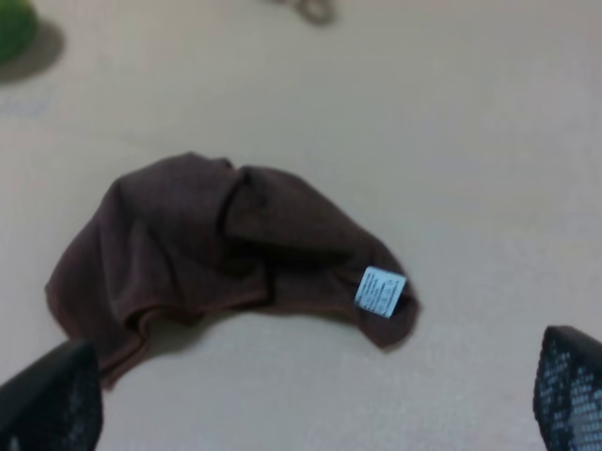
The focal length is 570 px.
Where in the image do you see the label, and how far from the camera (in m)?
(380,291), 0.354 m

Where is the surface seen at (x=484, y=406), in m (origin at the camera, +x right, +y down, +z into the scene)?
(0.109, 0.108, 0.347)

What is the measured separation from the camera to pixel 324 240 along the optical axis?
1.121 feet

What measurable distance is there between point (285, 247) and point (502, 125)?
0.18 m

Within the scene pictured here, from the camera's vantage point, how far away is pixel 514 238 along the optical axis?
0.38 meters

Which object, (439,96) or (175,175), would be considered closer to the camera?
(175,175)

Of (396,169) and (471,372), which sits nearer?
(471,372)

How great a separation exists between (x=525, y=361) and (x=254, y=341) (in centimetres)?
16.8

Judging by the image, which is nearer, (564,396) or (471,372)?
(564,396)

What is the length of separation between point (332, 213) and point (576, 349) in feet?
0.80

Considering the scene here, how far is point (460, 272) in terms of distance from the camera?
375 mm

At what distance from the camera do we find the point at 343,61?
1.425 ft

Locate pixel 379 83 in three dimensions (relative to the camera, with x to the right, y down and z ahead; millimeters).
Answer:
(57, -106, 426)

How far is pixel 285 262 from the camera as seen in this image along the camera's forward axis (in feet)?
1.19

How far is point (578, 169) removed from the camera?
0.40 metres

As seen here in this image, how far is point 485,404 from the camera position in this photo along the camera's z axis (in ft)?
1.14

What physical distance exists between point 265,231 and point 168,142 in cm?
12.9

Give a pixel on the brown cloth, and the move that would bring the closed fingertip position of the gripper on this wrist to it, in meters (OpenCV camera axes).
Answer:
[225, 254], offset (-0.050, -0.013, 0.230)

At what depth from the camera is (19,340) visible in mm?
374
